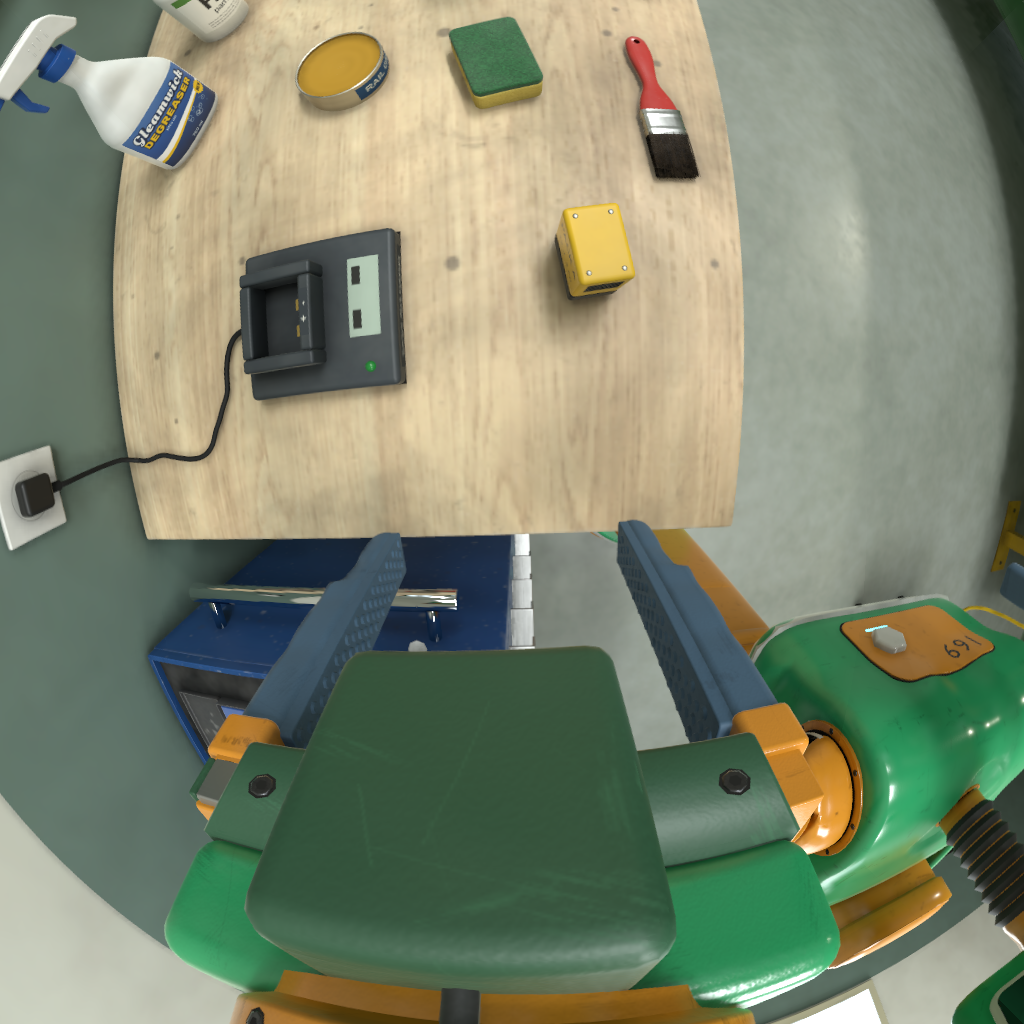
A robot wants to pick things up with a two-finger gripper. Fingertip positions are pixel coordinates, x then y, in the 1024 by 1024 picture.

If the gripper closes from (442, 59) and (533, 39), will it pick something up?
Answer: Yes

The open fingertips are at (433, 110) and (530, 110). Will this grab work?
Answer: No

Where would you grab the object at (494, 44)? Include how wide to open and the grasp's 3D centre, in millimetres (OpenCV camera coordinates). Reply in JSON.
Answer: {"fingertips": [[451, 78], [539, 57]], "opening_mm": 86, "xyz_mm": [-15, -418, 277]}

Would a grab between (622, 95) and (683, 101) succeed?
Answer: Yes

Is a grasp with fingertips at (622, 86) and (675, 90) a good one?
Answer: Yes

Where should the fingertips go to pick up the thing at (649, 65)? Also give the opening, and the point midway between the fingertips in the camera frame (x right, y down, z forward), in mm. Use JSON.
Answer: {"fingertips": [[624, 103], [681, 104]], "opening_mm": 58, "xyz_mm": [134, -387, 289]}

